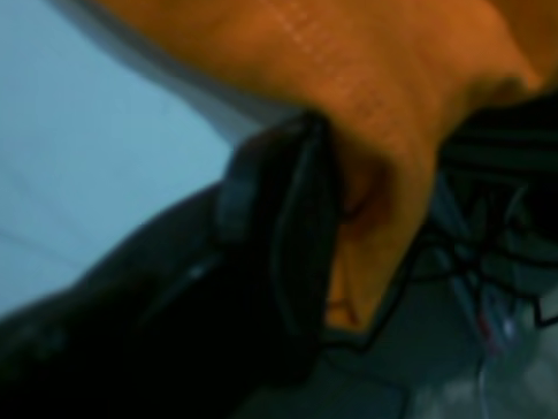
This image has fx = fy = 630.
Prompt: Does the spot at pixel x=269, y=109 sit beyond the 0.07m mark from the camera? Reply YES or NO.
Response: YES.

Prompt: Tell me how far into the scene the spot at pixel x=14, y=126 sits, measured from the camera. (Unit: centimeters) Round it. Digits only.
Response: 11

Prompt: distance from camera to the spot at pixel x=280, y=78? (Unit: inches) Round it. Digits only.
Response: 4

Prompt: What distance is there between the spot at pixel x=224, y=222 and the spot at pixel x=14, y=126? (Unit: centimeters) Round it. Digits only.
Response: 4

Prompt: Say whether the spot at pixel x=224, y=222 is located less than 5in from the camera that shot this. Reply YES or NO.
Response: YES.

